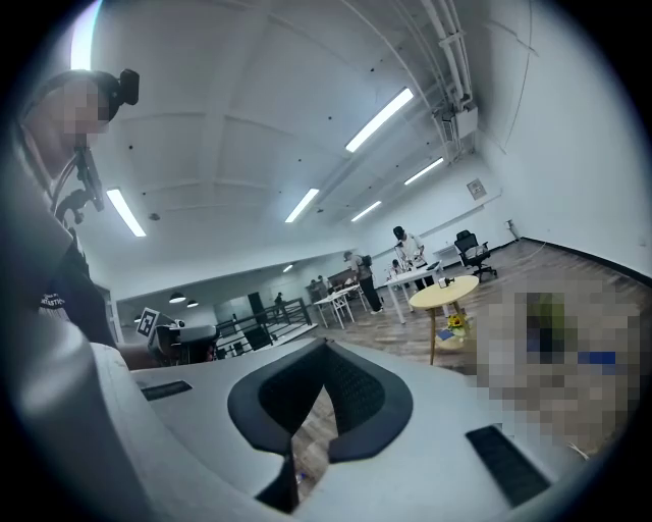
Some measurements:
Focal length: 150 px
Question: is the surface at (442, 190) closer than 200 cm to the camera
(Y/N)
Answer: N

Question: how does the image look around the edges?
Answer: dark and rounded, with fisheye distortion

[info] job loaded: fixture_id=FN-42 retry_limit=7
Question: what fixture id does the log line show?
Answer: the fixture id is FN-42.

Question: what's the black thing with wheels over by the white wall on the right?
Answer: it's a black office chair on casters.

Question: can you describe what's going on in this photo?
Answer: it's a wide fisheye view of a big white room with a wood-look floor, tables and a few people standing around in the background. someone wearing a head-mounted device is close by on the left, and a dark gripper shape sits at the bottom. parts of the picture, including that person's face, are pixelated.

